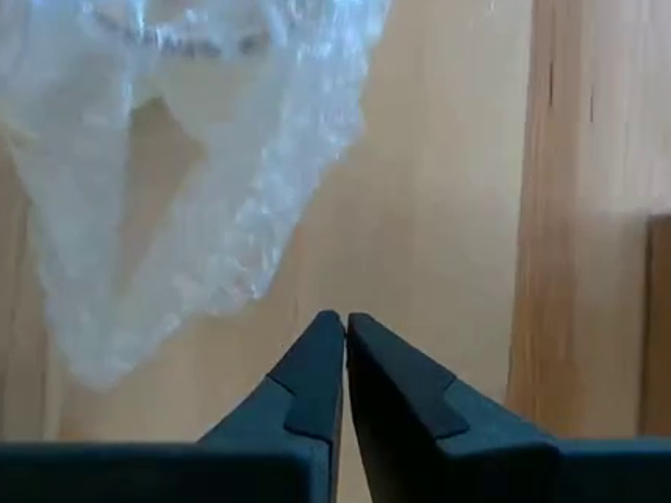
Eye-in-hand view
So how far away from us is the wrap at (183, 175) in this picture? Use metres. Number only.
0.183
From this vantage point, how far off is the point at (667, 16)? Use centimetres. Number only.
20.0
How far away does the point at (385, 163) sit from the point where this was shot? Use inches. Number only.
7.5
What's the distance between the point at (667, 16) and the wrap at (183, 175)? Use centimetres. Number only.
19.3
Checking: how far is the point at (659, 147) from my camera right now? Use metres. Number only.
0.203
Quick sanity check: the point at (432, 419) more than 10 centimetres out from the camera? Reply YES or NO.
NO.
